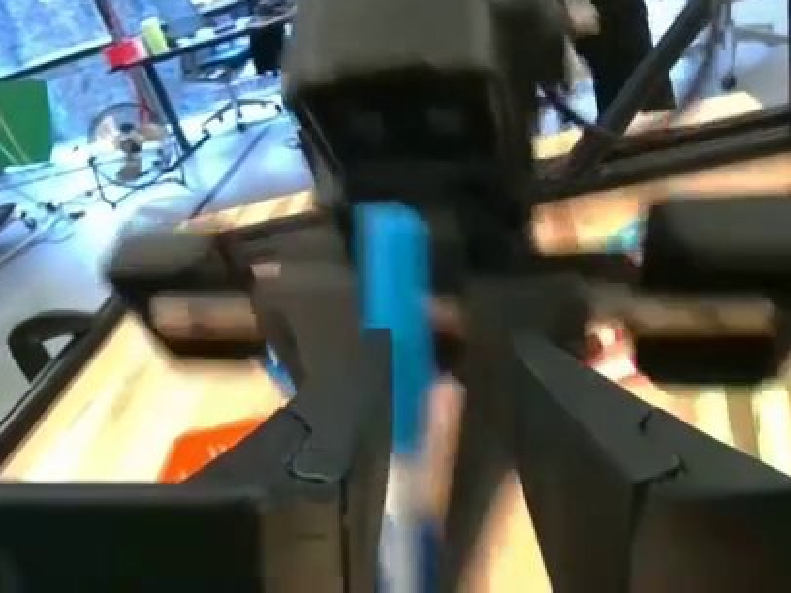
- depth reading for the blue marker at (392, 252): 123mm.
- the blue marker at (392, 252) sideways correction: Left by 10mm.
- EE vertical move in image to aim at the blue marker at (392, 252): Up.
